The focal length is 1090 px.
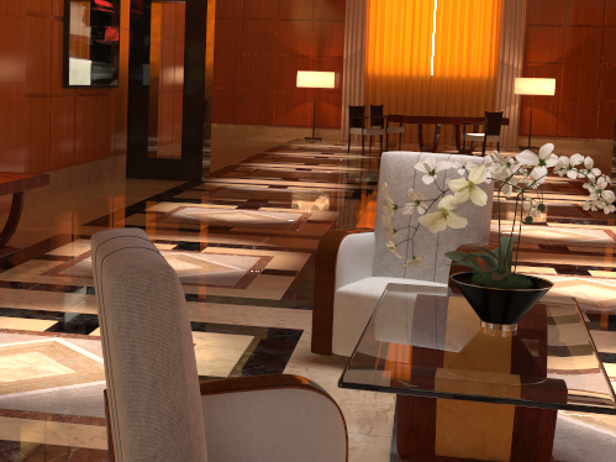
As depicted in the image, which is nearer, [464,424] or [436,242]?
[464,424]

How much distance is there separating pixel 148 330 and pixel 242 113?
23411mm

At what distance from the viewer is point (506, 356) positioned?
11.0ft

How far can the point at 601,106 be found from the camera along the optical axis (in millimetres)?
24218

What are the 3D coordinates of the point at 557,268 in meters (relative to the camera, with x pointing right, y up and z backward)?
(1.80, -0.27, -8.13)

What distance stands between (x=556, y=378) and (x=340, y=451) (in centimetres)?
83

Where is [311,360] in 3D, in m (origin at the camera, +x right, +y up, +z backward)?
(0.01, -0.60, -5.14)

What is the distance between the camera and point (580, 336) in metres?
3.67

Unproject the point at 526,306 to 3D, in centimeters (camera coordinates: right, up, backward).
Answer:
(71, -25, -366)

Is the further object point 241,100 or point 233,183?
point 241,100

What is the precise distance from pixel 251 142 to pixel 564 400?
19.8 meters

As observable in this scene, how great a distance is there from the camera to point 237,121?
25119mm

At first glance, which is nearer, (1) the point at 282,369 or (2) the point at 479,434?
(2) the point at 479,434

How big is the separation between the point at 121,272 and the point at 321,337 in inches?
127

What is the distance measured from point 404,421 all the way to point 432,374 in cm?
44

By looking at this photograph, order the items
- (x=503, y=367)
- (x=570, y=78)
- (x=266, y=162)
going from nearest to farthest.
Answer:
(x=503, y=367) < (x=266, y=162) < (x=570, y=78)

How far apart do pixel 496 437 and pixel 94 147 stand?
10.0 meters

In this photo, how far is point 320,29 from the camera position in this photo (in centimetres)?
2464

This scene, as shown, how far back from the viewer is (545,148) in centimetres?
378

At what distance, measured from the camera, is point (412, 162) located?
5.30 meters

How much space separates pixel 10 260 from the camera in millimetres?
7407

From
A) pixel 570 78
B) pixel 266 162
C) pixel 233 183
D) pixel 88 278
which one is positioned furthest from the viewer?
pixel 570 78

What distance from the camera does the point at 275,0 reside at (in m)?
24.7
